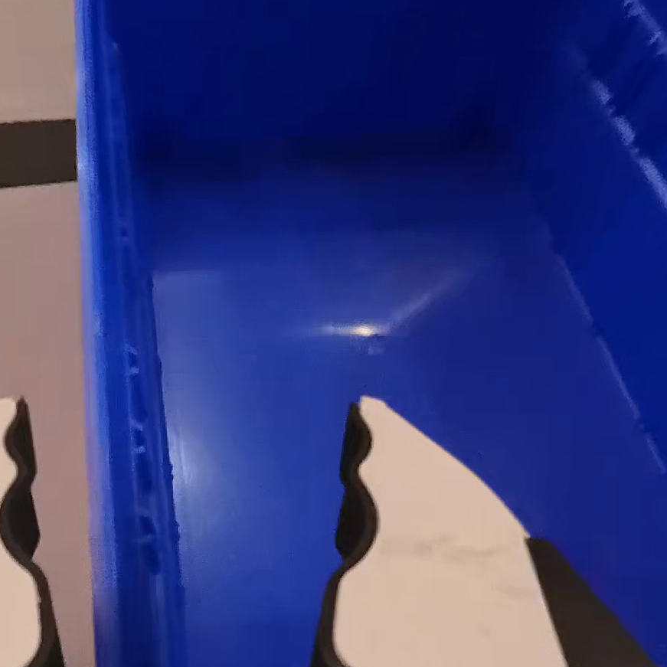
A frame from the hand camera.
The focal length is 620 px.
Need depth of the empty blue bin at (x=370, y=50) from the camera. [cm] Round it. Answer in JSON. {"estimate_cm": 32}
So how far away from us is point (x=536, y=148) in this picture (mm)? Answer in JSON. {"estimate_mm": 336}
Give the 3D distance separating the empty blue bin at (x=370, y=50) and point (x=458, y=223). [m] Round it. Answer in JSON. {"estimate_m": 0.09}
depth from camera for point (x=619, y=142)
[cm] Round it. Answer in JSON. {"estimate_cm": 29}
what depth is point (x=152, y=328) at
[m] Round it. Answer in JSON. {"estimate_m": 0.24}
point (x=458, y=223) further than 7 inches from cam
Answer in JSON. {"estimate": true}
